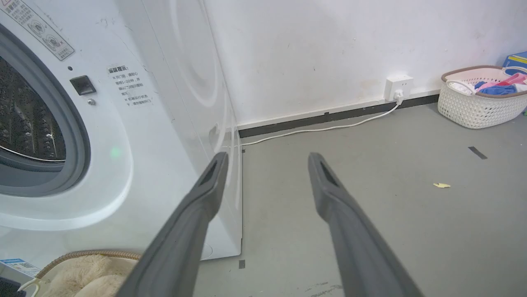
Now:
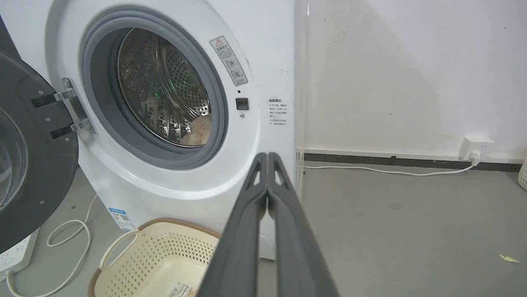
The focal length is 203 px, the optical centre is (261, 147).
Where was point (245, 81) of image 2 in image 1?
[71, 50]
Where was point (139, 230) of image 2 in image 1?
[38, 278]
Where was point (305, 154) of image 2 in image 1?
[240, 131]
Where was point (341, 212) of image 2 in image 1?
[284, 182]
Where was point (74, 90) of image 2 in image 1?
out of view
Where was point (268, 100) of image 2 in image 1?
[108, 71]
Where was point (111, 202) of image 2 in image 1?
[1, 252]
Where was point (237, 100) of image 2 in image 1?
[73, 81]
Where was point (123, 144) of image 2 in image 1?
out of view
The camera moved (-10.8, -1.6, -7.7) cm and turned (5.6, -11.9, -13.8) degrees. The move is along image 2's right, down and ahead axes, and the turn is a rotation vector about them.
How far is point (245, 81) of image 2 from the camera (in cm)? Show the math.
In image 1: (71, 50)
Lens distortion: too large to triangulate
Depth ≈ 34.1 cm
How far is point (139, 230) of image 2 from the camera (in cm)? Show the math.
In image 1: (38, 278)
Lens distortion: too large to triangulate
Depth ≈ 54.6 cm
